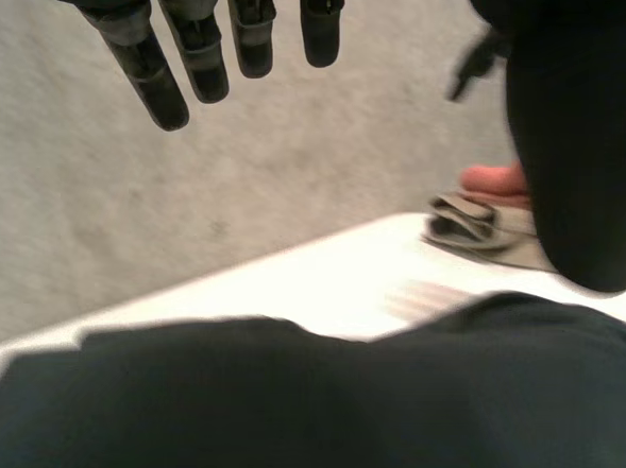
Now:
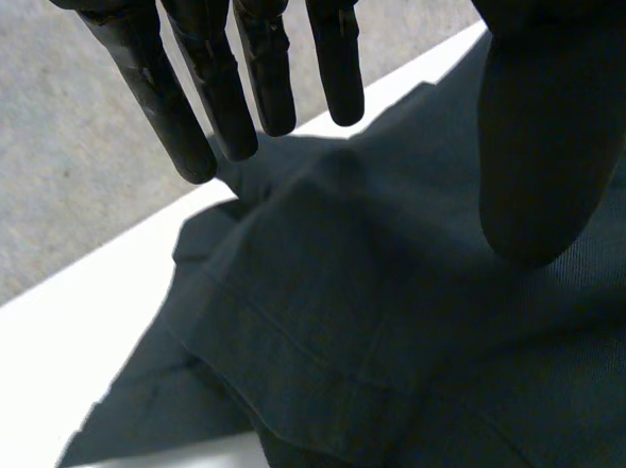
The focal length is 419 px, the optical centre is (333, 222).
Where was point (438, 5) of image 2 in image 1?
[343, 199]
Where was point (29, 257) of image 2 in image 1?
out of view
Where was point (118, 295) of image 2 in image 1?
out of view
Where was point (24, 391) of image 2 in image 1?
out of view
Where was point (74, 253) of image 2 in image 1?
out of view
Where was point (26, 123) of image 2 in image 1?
out of view
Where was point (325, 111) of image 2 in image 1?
[200, 279]
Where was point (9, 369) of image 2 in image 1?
out of view
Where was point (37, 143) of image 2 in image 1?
out of view
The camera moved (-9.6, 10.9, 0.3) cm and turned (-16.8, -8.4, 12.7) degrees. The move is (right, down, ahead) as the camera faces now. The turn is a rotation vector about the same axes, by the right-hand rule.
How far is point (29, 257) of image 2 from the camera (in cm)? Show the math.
In image 1: out of view, so can't triangulate
Depth ~ 51.3 cm
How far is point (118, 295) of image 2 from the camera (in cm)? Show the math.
In image 1: out of view, so can't triangulate
Depth ~ 38.4 cm
